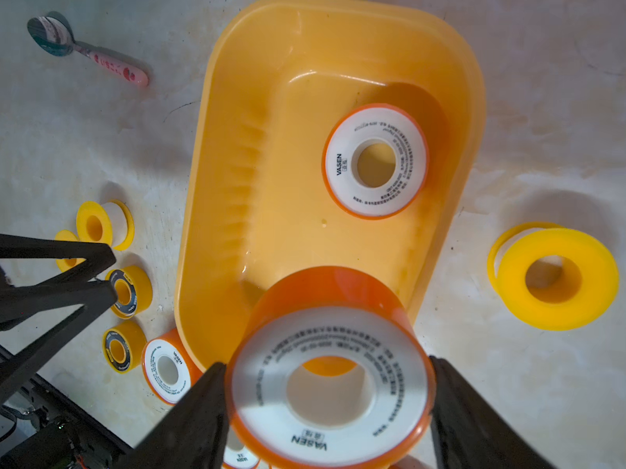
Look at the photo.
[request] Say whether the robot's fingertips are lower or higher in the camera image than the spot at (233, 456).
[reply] The robot's fingertips are higher in the camera image.
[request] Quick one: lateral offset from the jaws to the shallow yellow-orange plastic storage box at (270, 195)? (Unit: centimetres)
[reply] Something like 5.4 centimetres left.
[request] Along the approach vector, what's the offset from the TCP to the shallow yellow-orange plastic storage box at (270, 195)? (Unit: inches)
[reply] Close to 6.2 inches.
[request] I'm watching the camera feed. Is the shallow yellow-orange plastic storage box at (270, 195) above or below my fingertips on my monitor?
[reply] The shallow yellow-orange plastic storage box at (270, 195) appears above the fingertips in the 2D image.
